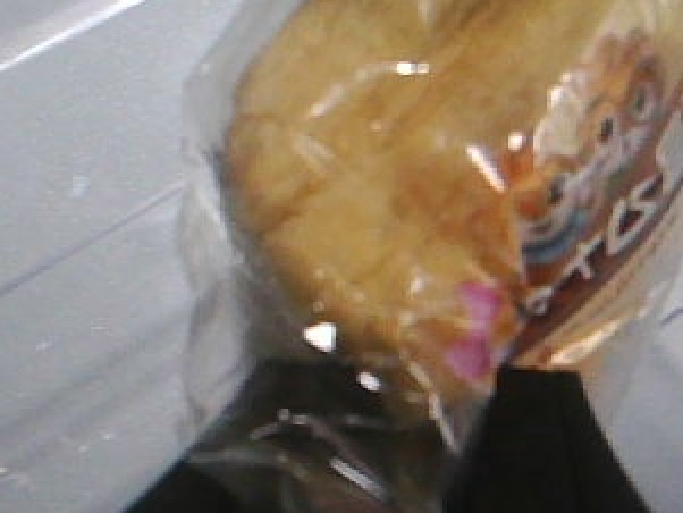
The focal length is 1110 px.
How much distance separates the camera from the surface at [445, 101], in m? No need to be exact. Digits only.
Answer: 0.12
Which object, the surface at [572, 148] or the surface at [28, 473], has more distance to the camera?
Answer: surface at [28, 473]
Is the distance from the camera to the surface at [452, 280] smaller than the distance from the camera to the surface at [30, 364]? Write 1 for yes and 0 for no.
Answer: 1
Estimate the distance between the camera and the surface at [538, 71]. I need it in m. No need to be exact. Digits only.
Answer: 0.13
